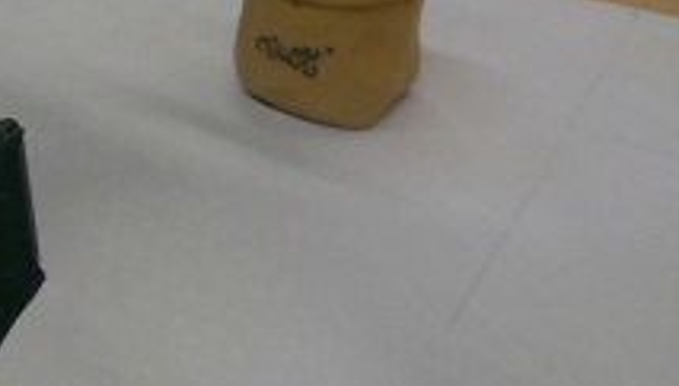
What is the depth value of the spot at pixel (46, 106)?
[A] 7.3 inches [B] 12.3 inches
[B]

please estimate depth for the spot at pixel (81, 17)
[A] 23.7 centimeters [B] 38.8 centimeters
[B]

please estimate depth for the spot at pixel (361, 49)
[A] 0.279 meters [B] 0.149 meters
[A]

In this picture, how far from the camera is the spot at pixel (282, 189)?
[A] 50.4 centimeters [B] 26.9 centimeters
[B]

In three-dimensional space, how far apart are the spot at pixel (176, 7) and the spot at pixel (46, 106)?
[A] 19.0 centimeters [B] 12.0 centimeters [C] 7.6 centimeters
[B]

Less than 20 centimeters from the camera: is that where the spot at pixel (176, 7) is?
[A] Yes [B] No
[B]

